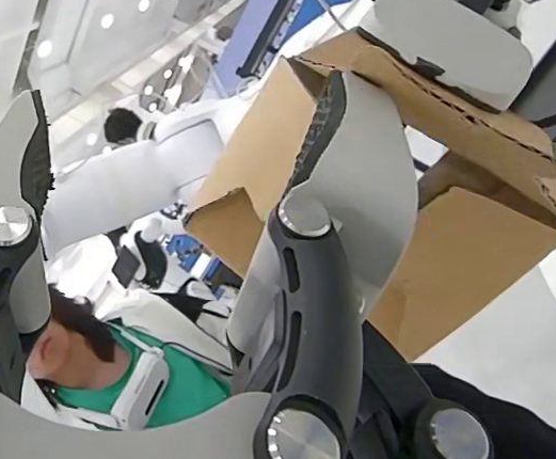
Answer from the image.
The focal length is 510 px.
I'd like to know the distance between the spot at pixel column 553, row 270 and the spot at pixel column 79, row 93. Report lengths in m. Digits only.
6.14
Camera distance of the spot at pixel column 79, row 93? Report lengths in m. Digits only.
5.89
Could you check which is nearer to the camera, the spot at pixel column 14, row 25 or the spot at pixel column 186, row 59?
spot at pixel column 14, row 25
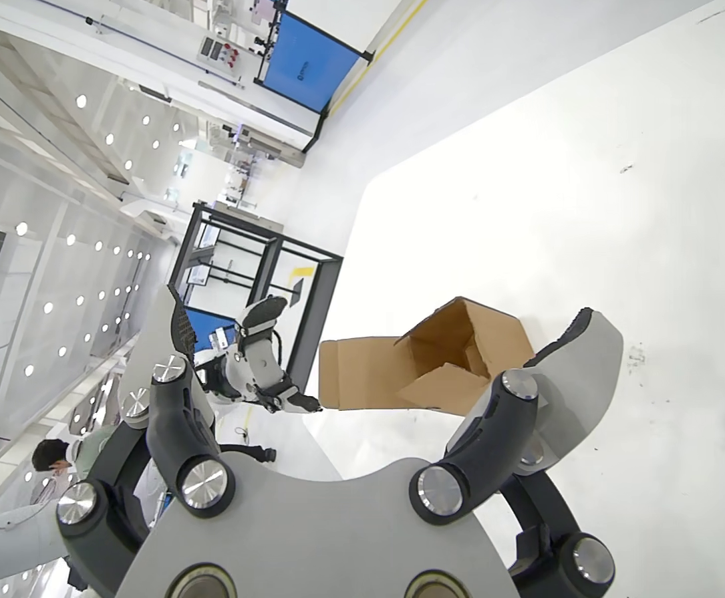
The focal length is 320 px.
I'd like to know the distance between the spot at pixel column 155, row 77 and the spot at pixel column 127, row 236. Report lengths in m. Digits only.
3.37
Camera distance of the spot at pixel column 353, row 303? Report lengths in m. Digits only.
0.71
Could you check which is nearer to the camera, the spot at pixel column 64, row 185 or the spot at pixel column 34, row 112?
spot at pixel column 34, row 112
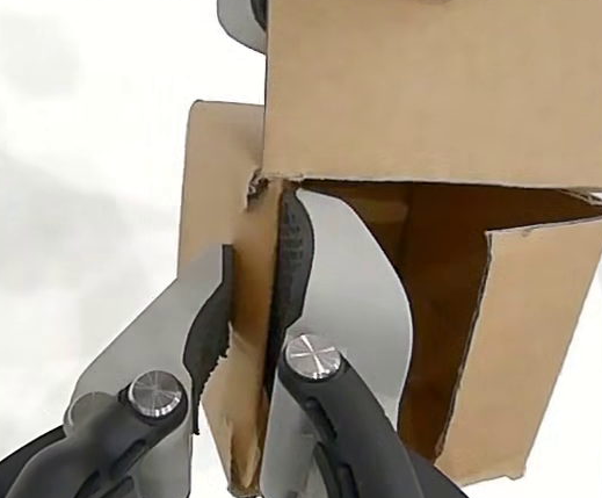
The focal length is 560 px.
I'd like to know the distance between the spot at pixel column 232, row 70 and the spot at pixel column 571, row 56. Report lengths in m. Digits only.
0.29
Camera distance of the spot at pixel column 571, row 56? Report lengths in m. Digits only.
0.12
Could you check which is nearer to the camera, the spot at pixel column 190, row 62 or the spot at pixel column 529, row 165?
spot at pixel column 529, row 165
